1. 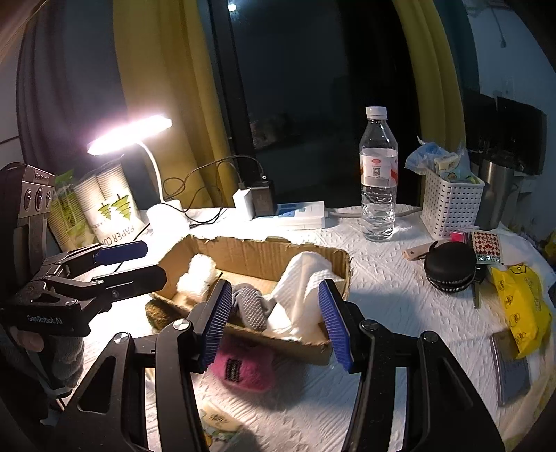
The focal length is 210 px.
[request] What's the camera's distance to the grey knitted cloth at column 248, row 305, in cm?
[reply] 23.9 cm
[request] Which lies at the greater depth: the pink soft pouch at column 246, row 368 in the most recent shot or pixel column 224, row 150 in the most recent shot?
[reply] pixel column 224, row 150 in the most recent shot
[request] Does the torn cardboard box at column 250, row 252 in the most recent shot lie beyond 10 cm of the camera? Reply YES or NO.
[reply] YES
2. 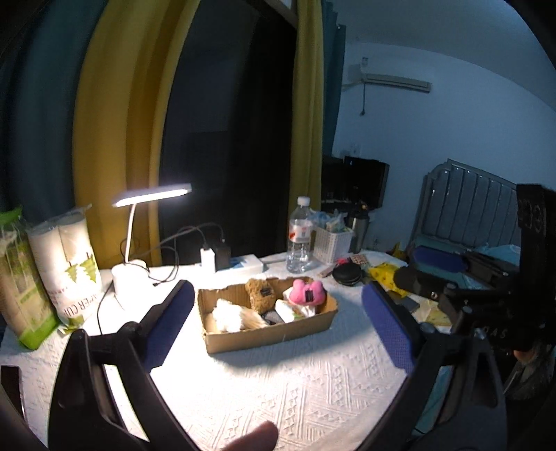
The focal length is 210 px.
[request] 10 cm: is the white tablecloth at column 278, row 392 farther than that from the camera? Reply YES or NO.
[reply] YES
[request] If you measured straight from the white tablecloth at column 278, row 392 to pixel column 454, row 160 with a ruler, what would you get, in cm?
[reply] 244.2 cm
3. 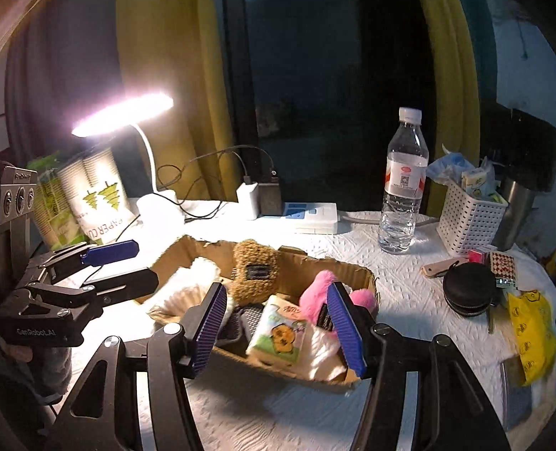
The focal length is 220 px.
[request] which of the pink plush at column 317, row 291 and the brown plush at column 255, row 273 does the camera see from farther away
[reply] the brown plush
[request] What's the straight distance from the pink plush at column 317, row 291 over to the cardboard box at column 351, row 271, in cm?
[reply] 5.8 cm
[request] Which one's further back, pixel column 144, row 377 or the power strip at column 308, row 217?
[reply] the power strip at column 308, row 217
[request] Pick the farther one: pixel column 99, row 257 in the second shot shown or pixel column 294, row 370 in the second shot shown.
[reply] pixel column 99, row 257 in the second shot shown
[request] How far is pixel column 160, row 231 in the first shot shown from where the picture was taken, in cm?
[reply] 47.1 cm
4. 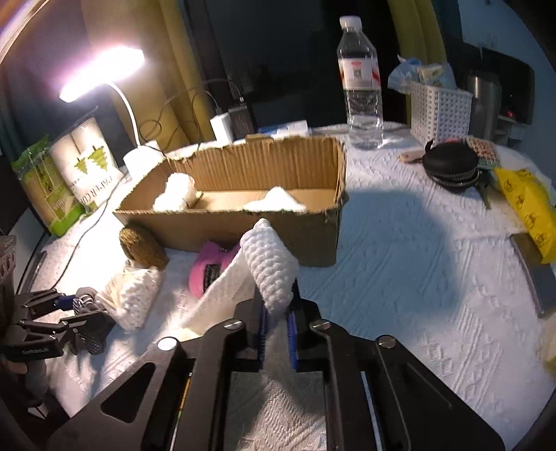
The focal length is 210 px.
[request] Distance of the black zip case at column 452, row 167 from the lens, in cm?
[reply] 18.4 cm
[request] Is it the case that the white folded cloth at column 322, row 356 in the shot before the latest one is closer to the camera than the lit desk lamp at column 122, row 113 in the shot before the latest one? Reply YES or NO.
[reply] YES
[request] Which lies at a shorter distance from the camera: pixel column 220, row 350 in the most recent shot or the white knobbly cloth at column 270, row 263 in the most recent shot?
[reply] pixel column 220, row 350 in the most recent shot
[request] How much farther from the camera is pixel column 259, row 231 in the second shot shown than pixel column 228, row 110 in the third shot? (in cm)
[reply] 71.0 cm
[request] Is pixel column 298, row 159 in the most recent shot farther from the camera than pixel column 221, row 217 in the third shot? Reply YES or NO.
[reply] NO
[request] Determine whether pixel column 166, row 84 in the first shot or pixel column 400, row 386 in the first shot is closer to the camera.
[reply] pixel column 400, row 386 in the first shot
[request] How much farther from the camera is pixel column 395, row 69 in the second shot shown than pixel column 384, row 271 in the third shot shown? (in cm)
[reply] 127.1 cm
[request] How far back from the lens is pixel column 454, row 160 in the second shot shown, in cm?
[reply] 155.7 cm
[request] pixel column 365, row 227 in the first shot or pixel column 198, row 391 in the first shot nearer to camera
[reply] pixel column 198, row 391 in the first shot
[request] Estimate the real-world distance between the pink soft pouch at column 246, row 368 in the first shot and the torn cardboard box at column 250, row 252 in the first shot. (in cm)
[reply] 16.8 cm
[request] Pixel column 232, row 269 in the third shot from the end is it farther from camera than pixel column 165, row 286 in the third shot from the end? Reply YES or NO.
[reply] YES
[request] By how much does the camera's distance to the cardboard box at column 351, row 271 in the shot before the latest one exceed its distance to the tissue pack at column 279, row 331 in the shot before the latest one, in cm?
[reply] 4.0 cm
